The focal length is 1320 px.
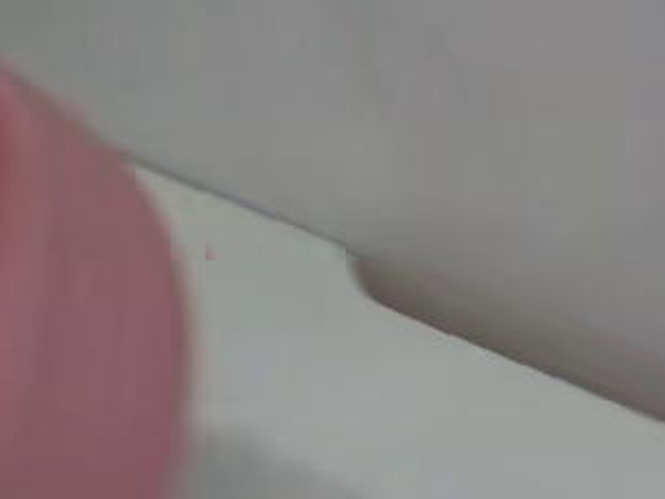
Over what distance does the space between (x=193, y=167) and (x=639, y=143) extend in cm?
28.7

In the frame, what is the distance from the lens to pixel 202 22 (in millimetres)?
598

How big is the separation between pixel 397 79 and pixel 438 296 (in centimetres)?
11.6

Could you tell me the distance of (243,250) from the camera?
2.126 feet

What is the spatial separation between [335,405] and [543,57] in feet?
0.560

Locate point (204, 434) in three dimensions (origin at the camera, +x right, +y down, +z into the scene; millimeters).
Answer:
(-53, 76, 549)

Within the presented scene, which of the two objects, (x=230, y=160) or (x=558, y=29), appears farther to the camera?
(x=230, y=160)

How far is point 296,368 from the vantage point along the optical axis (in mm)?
569

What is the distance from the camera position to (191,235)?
0.670 meters

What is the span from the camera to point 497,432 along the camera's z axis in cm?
51.5

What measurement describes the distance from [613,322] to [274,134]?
0.183 meters

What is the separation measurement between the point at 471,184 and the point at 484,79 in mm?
58

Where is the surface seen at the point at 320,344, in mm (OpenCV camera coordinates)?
(-5, 42, 578)

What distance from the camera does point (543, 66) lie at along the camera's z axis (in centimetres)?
46.8

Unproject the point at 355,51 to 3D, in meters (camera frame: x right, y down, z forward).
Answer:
(0.009, -0.081, 0.537)

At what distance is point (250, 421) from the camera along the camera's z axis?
54.9 centimetres

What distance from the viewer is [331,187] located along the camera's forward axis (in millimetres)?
607

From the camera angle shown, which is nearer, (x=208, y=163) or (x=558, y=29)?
(x=558, y=29)

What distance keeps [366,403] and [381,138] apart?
112 mm

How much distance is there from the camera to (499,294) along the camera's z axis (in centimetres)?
56.8
